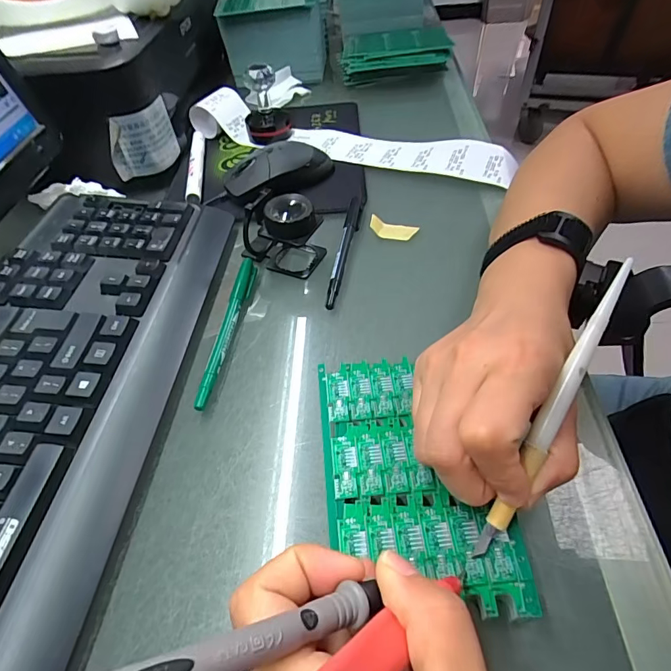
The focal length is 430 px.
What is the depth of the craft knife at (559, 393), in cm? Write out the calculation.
Edges: (629, 257), (482, 556)
Actual span across the line of sight ≈ 15.0 cm
Apparent span = √((629 - 482)² + (556 - 257)²) = 333 px
Distance from the camera = focal length × actual span / apparent span = 430 × 15.0 / 333 = 19.4 cm
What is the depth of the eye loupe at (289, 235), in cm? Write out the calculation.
Edges: (294, 192), (294, 278)
Actual span across the line of sight ≈ 6.9 cm
Apparent span = 278 - 192 = 86 px
Distance from the camera = focal length × actual span / apparent span = 430 × 6.9 / 86 = 34.5 cm
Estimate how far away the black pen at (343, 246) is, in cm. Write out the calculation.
Edges: (358, 197), (329, 310)
Actual span across the line of sight ≈ 10.0 cm
Apparent span = √((358 - 329)² + (310 - 197)²) = 117 px
Distance from the camera = focal length × actual span / apparent span = 430 × 10.0 / 117 = 36.8 cm
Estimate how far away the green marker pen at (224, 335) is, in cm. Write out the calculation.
Edges: (252, 259), (200, 411)
Actual span across the line of sight ≈ 11.9 cm
Apparent span = √((252 - 200)² + (411 - 259)²) = 161 px
Distance from the camera = focal length × actual span / apparent span = 430 × 11.9 / 161 = 31.8 cm
